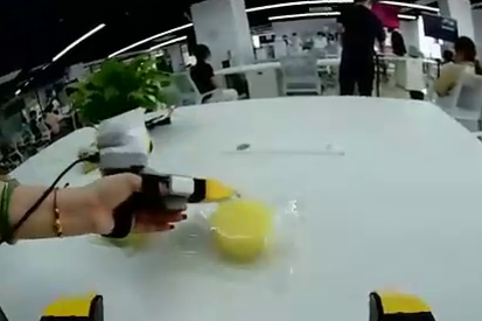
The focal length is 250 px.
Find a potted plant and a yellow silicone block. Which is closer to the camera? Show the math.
Potted plant: at (120, 100), depth ≈ 69.4 cm
Yellow silicone block: at (243, 229), depth ≈ 28.4 cm
Compare the depths: 28.4 < 69.4
Closer to the camera: yellow silicone block
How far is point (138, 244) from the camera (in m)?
0.352
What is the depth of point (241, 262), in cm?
29.2
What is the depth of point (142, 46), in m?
5.056
